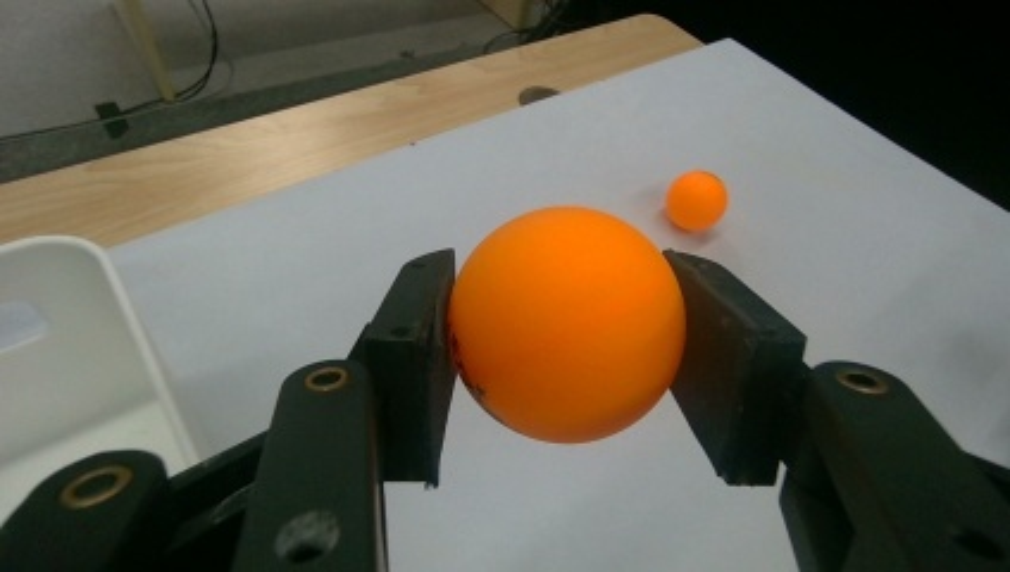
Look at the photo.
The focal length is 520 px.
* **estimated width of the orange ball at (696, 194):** 3.8 cm
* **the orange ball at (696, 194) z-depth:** 33.9 cm
